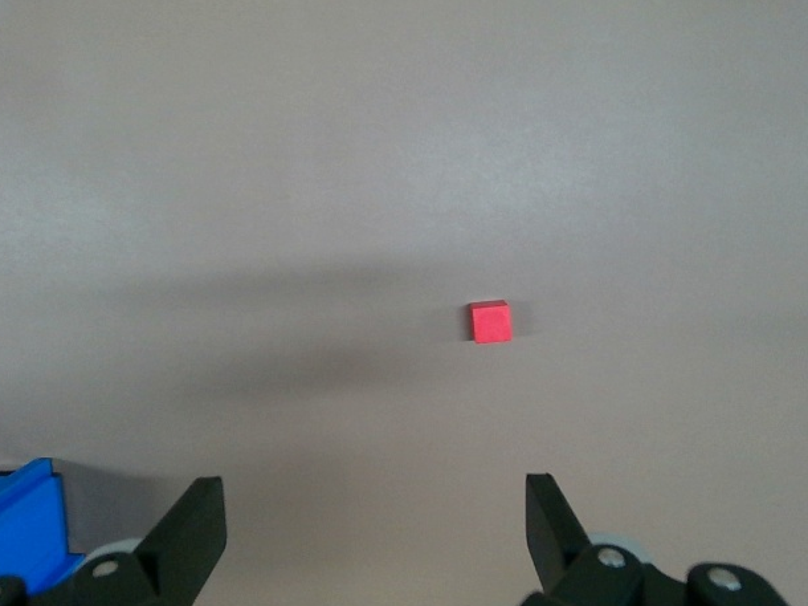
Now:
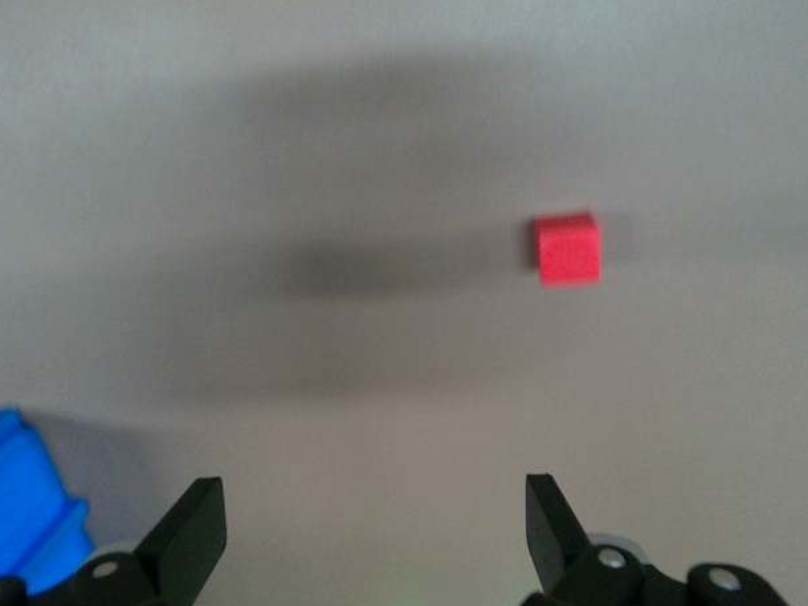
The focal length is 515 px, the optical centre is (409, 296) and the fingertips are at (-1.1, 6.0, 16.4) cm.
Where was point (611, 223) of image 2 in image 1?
[516, 305]
